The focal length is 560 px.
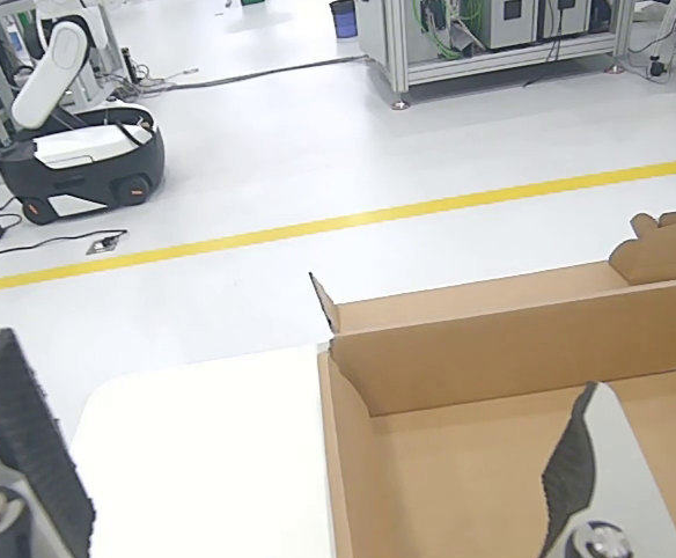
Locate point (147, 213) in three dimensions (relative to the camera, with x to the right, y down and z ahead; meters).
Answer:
(-0.832, -0.287, 2.427)

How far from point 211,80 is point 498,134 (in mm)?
2234

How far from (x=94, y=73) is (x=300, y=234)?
2.640 meters

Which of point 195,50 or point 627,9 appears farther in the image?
point 195,50

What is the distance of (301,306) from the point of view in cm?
172.2

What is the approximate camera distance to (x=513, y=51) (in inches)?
117.57

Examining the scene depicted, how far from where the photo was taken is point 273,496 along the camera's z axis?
1.203 feet

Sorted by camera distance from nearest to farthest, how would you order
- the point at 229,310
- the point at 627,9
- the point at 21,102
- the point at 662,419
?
the point at 662,419 → the point at 229,310 → the point at 21,102 → the point at 627,9

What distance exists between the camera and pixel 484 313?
0.390 metres

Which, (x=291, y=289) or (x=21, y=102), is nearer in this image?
(x=291, y=289)

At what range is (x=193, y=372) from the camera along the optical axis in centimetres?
47.5

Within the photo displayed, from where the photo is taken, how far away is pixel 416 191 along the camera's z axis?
7.377 feet

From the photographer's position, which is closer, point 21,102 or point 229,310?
point 229,310

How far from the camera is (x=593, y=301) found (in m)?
0.387

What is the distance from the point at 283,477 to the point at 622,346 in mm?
255

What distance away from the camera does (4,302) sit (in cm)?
198.2

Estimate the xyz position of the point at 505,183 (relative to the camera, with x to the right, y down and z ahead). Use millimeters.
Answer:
(632, -356, 2212)

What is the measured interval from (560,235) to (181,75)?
127.09 inches

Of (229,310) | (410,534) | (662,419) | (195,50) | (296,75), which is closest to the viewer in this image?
(410,534)

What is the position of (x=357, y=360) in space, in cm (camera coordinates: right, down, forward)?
(1.4, 5.7, 38.9)

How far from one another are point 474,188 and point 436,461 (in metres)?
1.964

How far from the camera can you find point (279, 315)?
1698 mm

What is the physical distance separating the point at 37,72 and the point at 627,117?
250.9cm
